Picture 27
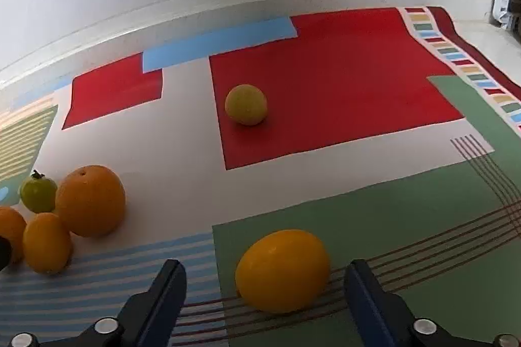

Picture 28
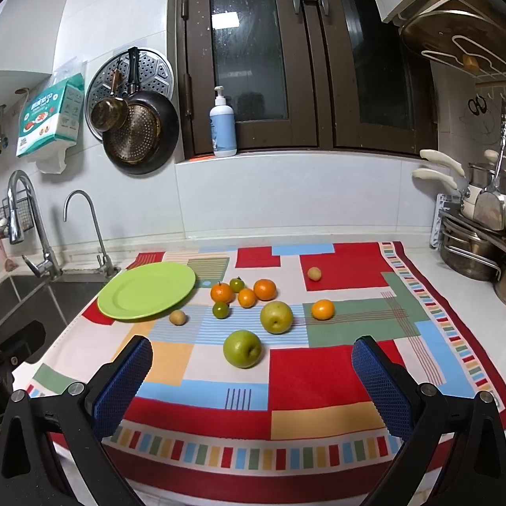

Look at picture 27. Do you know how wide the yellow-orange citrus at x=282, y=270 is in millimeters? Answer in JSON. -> {"value_mm": 39}
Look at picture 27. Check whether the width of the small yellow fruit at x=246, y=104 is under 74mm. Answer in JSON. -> {"value": true}
